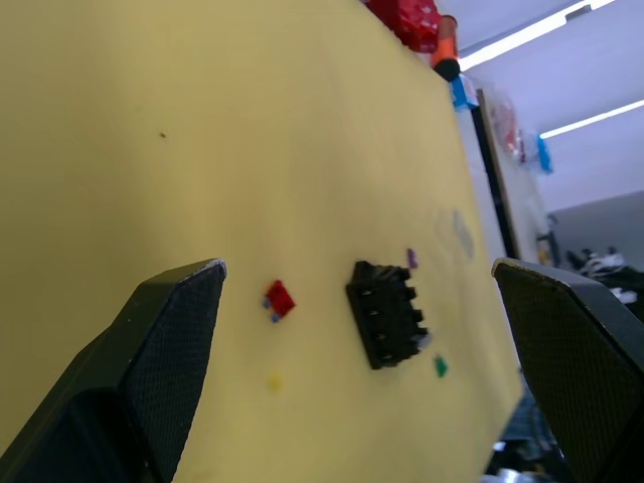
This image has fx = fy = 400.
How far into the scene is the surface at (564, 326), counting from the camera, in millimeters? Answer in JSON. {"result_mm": 73}
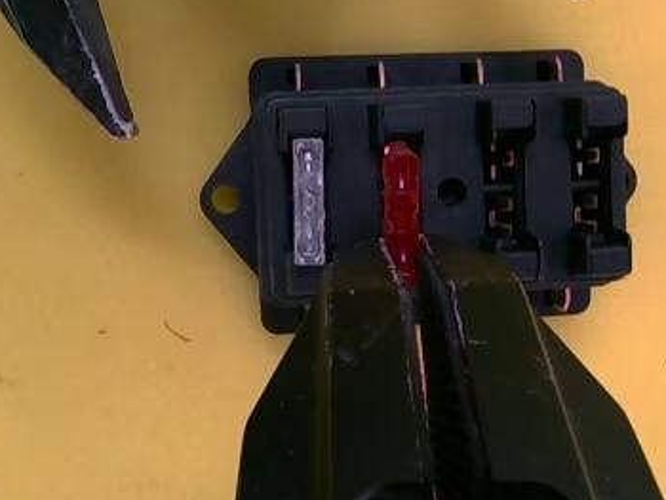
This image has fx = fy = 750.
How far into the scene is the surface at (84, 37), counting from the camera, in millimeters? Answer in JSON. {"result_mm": 98}
